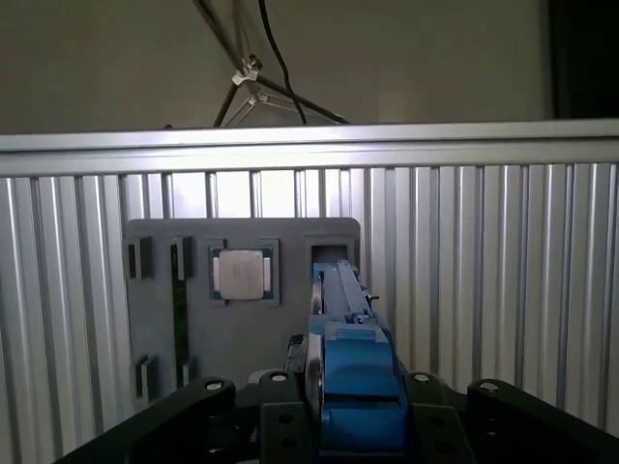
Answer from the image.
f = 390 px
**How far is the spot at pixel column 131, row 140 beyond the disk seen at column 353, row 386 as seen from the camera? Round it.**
23 cm

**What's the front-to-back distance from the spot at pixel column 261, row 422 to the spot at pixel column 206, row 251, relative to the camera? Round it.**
24 cm

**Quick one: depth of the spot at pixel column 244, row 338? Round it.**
34 cm

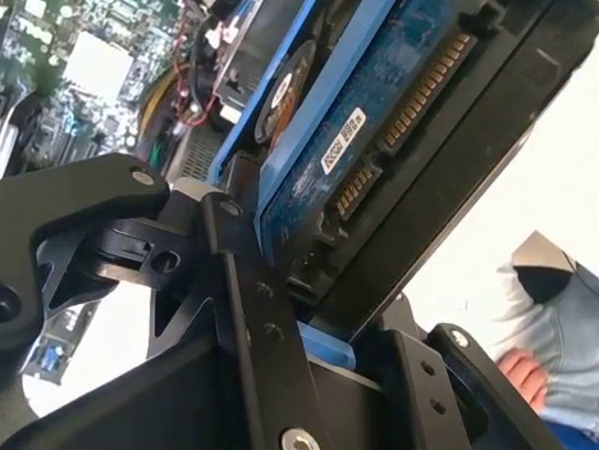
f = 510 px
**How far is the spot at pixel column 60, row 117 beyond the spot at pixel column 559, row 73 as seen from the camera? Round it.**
34 cm

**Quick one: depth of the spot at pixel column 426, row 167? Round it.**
10 cm

